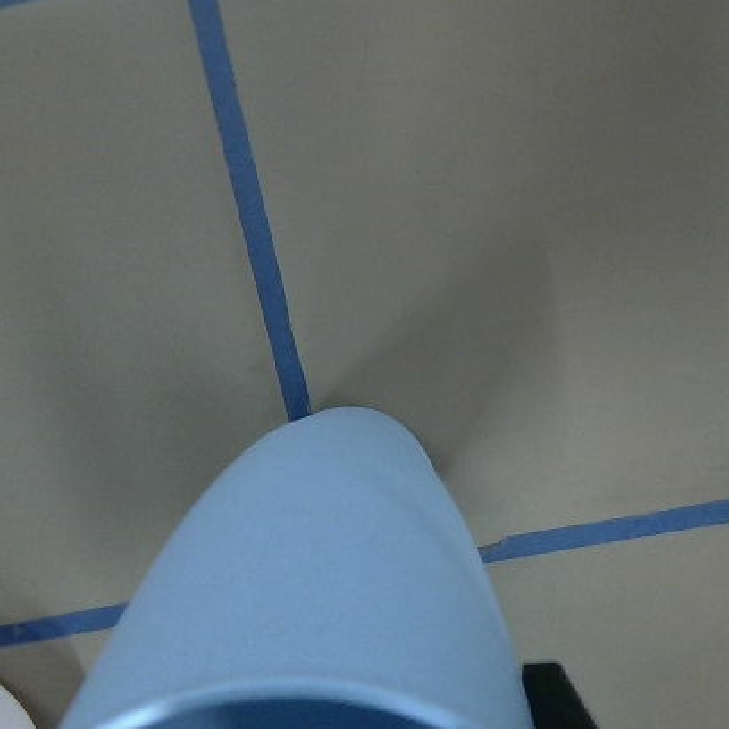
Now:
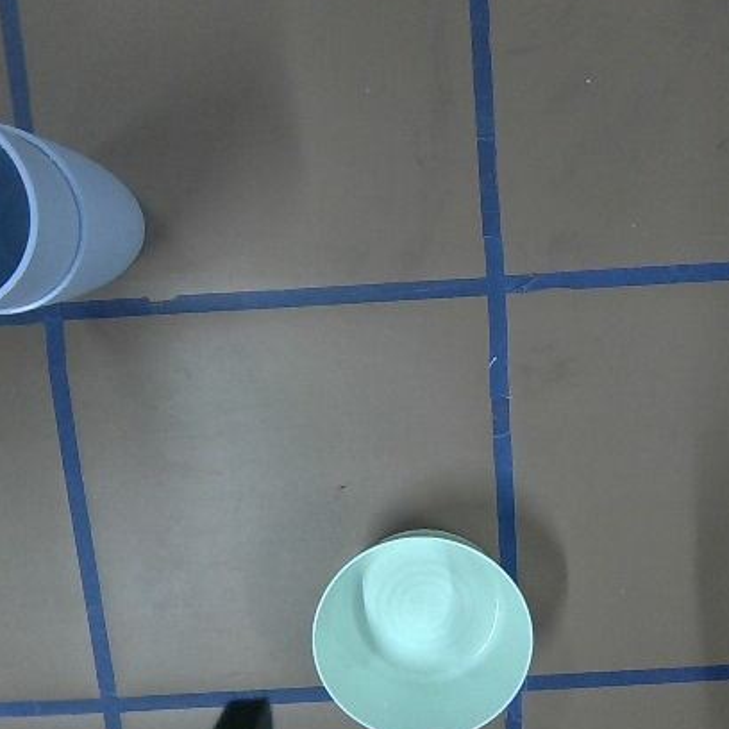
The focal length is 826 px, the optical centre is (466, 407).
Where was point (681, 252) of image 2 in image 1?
out of view
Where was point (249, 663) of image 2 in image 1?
out of view
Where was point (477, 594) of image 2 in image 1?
out of view
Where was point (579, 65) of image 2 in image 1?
out of view
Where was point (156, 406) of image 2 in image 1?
hidden
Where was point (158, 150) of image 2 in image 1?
[467, 354]
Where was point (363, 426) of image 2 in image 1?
out of view
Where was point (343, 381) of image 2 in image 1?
out of view
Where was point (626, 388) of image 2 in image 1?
out of view
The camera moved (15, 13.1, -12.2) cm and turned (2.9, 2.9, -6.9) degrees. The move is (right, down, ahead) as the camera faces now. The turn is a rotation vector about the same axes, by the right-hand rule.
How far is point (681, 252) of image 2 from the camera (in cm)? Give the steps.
In image 1: out of view, so can't triangulate
Depth by eye ≈ 45.0 cm
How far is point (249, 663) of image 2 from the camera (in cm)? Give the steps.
In image 1: out of view, so can't triangulate
Depth by eye ≈ 49.6 cm
